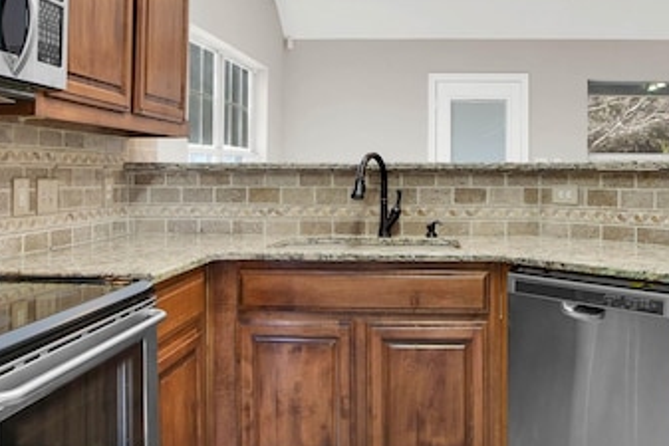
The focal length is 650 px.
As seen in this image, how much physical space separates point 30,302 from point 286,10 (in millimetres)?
4637

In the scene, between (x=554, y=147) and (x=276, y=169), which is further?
(x=554, y=147)

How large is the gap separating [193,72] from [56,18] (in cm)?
236

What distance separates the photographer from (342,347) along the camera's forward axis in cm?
218

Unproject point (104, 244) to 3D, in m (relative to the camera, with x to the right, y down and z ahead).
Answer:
(-0.83, 0.08, 2.48)

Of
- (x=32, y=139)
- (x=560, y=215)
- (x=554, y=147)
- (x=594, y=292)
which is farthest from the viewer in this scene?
(x=554, y=147)

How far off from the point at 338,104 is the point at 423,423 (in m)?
4.22

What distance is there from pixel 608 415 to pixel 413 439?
65 cm

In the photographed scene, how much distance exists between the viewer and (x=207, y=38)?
160 inches

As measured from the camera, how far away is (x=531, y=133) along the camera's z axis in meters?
5.81

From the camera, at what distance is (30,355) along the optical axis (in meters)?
1.20

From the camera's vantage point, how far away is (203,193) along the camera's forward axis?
2774mm

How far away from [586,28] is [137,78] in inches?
185

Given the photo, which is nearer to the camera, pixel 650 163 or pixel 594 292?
pixel 594 292

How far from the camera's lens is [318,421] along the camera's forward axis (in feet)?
7.25

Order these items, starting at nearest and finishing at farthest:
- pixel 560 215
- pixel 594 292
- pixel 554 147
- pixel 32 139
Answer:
pixel 594 292 < pixel 32 139 < pixel 560 215 < pixel 554 147

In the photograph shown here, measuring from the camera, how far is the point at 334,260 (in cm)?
215

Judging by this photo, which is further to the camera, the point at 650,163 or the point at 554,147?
the point at 554,147

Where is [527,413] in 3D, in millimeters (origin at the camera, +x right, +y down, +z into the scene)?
(620, 607, 2040)

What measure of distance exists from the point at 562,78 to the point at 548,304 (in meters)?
4.41

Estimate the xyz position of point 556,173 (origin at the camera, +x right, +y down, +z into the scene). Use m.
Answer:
(0.90, -0.20, 2.53)

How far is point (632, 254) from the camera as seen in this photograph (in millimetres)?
2027

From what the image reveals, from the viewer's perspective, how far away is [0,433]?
115cm
